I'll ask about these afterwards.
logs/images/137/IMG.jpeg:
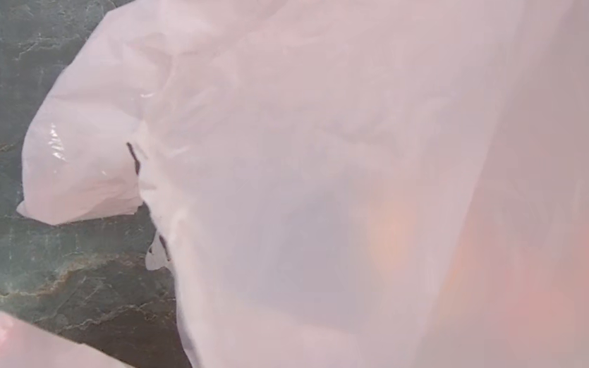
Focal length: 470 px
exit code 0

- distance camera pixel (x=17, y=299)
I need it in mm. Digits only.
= 374
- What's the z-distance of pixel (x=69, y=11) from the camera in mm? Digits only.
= 373
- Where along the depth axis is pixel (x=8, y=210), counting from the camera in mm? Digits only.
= 381
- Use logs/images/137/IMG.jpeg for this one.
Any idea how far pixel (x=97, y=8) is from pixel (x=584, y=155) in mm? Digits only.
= 354
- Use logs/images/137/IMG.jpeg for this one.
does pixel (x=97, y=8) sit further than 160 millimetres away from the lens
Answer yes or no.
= yes
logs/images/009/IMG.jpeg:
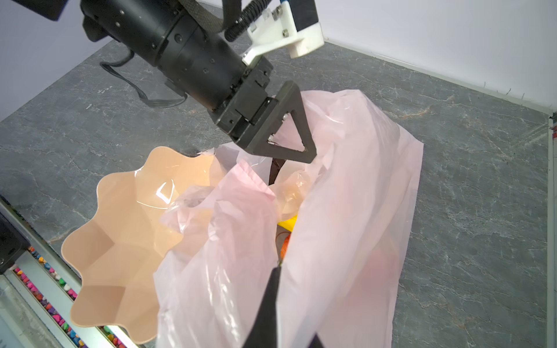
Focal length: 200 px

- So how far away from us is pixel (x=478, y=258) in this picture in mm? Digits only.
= 303
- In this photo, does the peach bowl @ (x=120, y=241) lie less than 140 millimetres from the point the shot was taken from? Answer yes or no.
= no
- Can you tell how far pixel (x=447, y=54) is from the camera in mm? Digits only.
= 430
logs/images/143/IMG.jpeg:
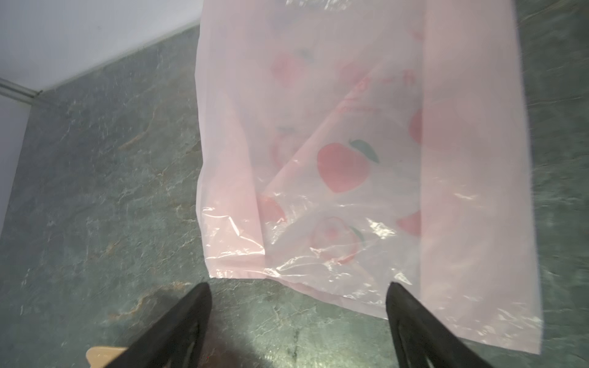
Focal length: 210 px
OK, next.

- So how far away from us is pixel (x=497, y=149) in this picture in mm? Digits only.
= 190
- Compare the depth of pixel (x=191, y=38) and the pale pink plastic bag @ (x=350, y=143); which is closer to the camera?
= pale pink plastic bag @ (x=350, y=143)
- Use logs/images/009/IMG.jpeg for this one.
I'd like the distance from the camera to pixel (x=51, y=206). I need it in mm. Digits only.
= 379
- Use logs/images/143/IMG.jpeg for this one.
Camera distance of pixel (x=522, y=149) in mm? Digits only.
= 184
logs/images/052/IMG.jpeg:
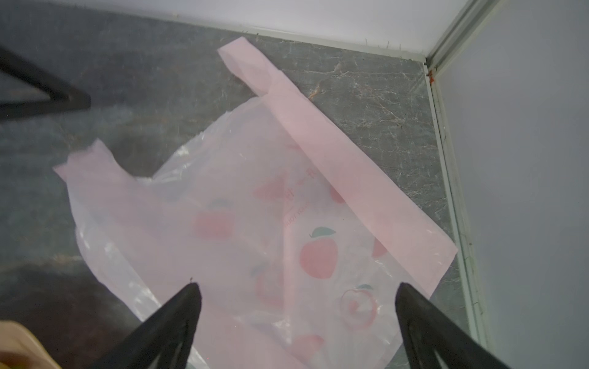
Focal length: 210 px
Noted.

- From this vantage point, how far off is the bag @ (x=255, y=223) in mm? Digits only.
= 289
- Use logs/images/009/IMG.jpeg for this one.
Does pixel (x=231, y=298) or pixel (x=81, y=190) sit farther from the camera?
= pixel (x=81, y=190)
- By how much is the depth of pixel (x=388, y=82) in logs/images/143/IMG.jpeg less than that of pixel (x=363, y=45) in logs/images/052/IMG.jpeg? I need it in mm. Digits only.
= 174
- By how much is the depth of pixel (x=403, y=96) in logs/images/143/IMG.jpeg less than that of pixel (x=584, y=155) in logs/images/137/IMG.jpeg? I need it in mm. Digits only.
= 43
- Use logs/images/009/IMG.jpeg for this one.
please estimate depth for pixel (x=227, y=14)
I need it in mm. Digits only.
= 134
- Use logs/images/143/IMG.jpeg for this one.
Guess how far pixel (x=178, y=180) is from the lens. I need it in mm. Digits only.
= 320
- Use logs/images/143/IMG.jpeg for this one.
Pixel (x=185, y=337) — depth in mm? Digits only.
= 79
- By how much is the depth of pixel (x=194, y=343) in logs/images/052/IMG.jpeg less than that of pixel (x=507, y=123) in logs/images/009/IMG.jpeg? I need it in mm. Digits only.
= 163
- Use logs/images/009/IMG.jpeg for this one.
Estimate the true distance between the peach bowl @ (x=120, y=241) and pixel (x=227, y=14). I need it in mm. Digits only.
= 355
